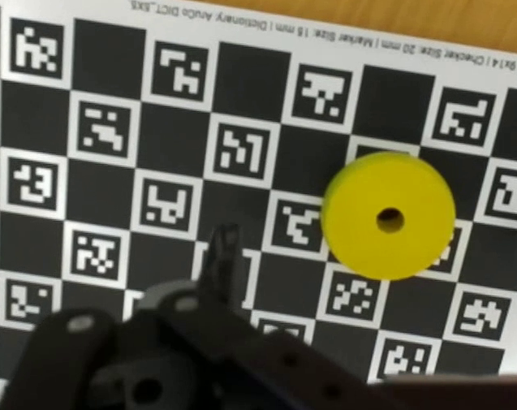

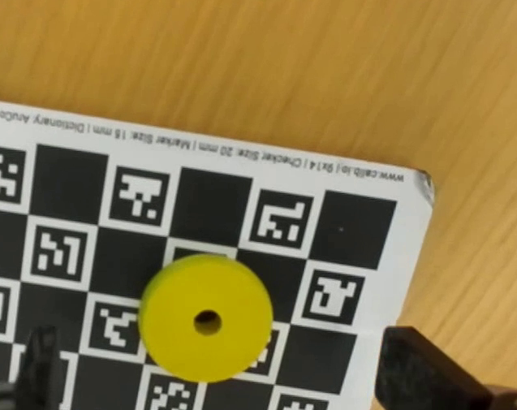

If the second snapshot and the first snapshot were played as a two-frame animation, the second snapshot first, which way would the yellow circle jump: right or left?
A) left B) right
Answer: B
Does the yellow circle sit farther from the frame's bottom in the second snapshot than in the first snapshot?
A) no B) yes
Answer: A
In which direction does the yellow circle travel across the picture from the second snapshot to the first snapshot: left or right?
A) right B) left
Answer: A
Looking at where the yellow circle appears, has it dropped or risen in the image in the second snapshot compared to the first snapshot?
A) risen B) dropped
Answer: B
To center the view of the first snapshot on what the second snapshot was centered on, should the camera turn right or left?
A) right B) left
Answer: A
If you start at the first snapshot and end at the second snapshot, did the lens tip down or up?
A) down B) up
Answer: B
